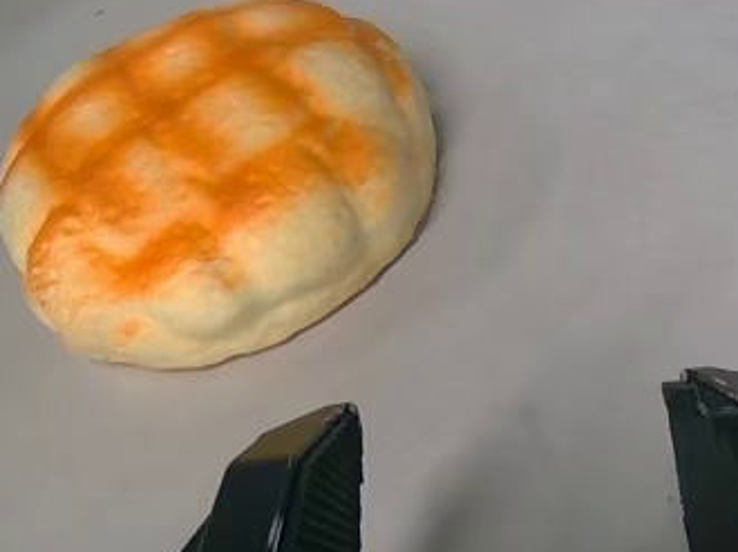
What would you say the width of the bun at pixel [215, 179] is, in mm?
Something like 89 millimeters.

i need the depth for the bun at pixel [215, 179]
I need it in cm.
It's roughly 16.1 centimeters from the lens.

